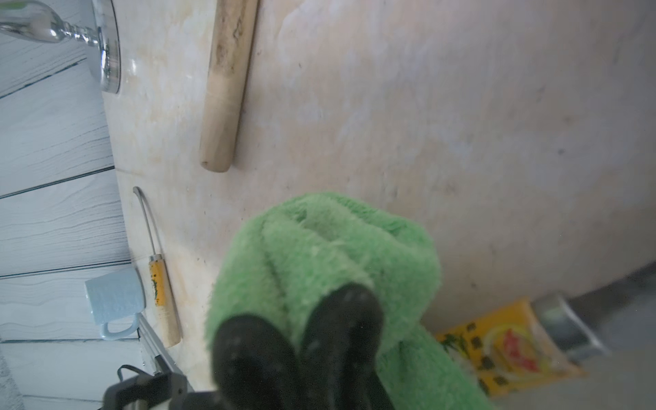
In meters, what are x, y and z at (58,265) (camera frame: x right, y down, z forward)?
(-0.564, 0.092, 0.487)

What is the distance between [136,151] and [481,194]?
0.474m

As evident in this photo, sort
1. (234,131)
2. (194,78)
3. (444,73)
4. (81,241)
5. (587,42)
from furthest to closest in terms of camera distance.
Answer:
(81,241) > (194,78) > (234,131) > (444,73) > (587,42)

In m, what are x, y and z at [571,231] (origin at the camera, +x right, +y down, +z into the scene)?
(0.071, 0.003, 0.066)

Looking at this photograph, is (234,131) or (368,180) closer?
(368,180)

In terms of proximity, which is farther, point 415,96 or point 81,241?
point 81,241

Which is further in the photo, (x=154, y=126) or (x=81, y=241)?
(x=81, y=241)

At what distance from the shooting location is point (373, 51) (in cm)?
9.6

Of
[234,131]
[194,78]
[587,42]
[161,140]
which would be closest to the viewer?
[587,42]

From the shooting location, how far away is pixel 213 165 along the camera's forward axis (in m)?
0.167

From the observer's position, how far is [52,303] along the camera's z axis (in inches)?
19.31

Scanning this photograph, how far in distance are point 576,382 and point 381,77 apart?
11.6 cm

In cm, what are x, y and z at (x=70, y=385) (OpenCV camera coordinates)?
(-59.1, 36.2, 53.4)

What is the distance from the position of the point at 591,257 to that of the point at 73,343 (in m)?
0.835

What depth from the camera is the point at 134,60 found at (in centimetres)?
30.8

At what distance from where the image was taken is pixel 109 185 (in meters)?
0.530

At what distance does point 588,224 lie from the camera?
6.3cm

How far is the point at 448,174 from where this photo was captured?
8.5cm

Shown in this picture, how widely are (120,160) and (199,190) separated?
1.187 feet

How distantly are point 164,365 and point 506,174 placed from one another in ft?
1.807

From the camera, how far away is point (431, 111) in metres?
0.085

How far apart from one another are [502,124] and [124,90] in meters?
0.503

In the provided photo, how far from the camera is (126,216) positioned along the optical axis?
1.638 ft
